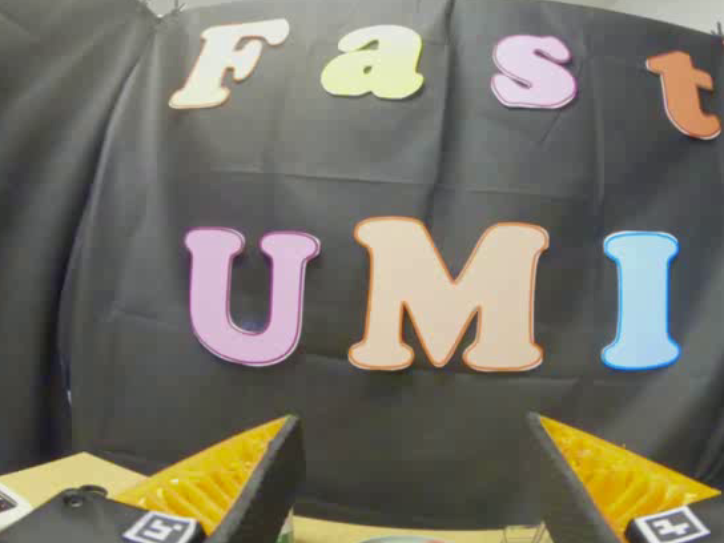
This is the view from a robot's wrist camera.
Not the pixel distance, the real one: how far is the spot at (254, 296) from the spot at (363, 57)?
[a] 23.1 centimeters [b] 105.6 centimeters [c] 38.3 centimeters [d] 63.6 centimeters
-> [d] 63.6 centimeters
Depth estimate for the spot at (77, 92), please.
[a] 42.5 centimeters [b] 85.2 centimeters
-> [b] 85.2 centimeters
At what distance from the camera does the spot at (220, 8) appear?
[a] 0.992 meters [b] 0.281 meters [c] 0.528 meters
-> [a] 0.992 meters
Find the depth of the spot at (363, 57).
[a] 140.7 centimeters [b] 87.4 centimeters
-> [b] 87.4 centimeters
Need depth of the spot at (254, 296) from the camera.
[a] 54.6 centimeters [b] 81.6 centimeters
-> [b] 81.6 centimeters
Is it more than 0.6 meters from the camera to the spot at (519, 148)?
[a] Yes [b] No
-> [a] Yes
